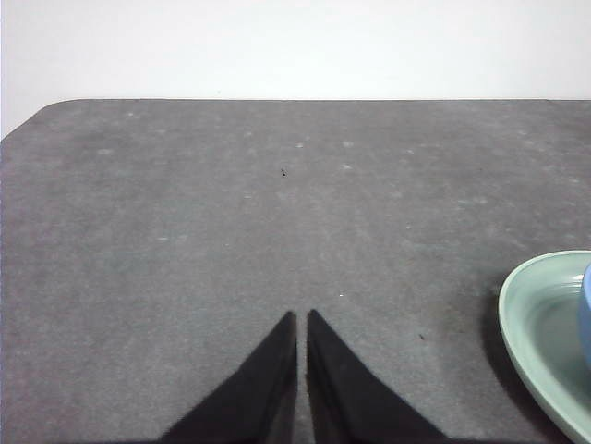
Please tell me the depth of the spot at pixel <395, 64> as seen from the camera. I need it in centimetres. Reply in plain English.
The z-distance from the camera to the spot at pixel <395, 64> is 70.7 cm.
distance from camera to the spot at pixel <181, 106>? I need it in centimetres. Reply in plain English.
The spot at pixel <181, 106> sits 66.4 cm from the camera.
Looking at this photo, what's the depth of the spot at pixel <465, 411>? I need it in centimetres. Reply in plain English.
From the lens, the spot at pixel <465, 411> is about 23.3 cm away.
How far does the spot at pixel <395, 64> sit from the spot at pixel <181, 106>? I need it in centimetres. Reply in plain English.
The straight-line distance between the spot at pixel <181, 106> and the spot at pixel <395, 64> is 36.0 cm.
